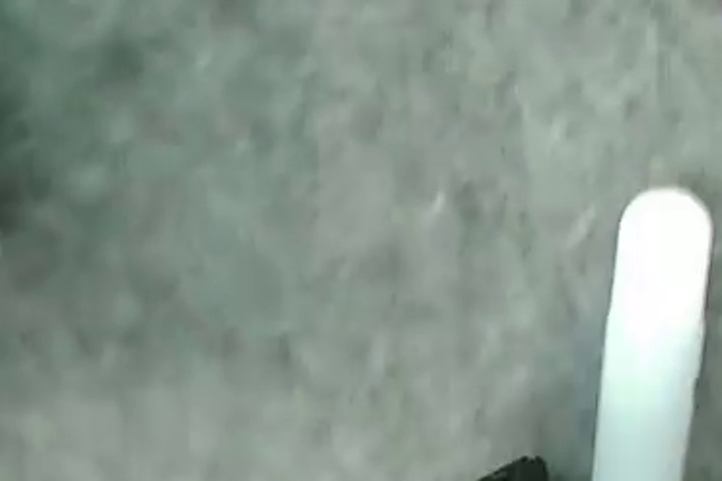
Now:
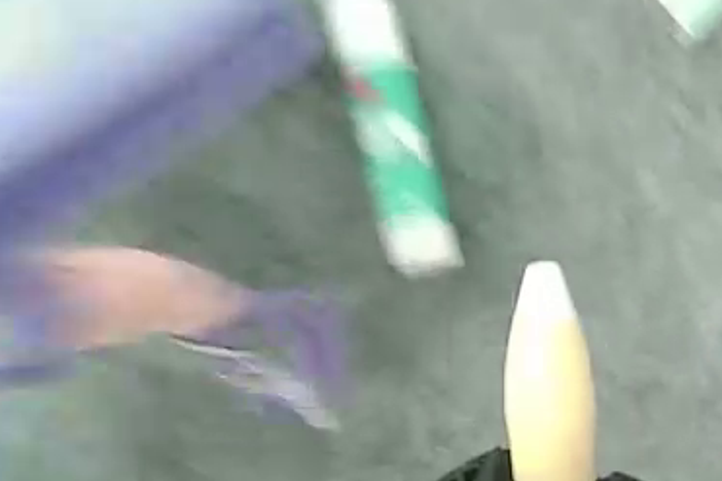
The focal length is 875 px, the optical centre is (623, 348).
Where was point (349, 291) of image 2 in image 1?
out of view
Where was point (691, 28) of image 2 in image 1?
out of view
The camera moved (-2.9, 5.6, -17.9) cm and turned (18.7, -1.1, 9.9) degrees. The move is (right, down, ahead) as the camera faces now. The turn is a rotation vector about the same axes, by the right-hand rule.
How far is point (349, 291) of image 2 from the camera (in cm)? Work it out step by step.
Same point in image 1: out of view, so can't triangulate
Estimated depth ≈ 28.8 cm
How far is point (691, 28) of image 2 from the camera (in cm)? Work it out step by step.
Same point in image 1: out of view, so can't triangulate
Estimated depth ≈ 29.1 cm
